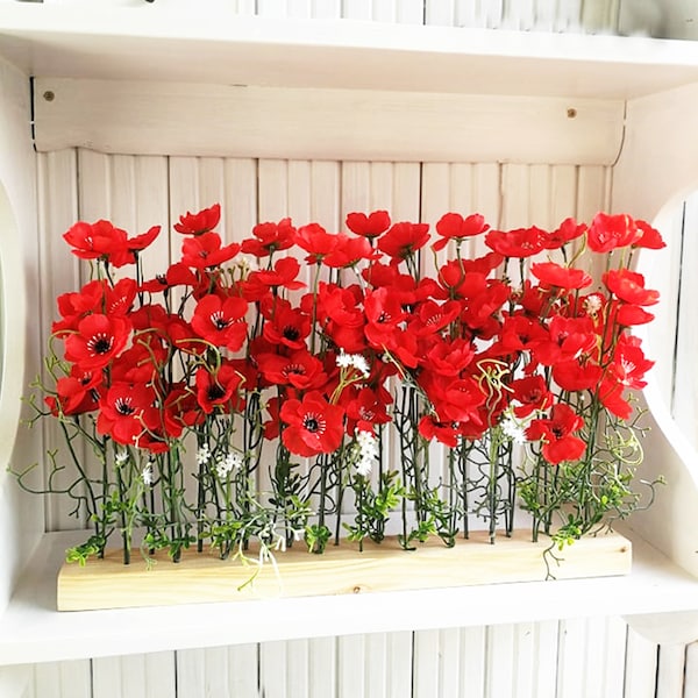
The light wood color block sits 45.1 in from the camera.
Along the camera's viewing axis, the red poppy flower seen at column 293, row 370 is 44.5 in out.
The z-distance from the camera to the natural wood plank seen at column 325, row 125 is 49.8 in.
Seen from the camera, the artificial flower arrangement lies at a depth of 44.1 in.
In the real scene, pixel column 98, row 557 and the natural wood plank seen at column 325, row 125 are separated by 16.6 in, point to point.
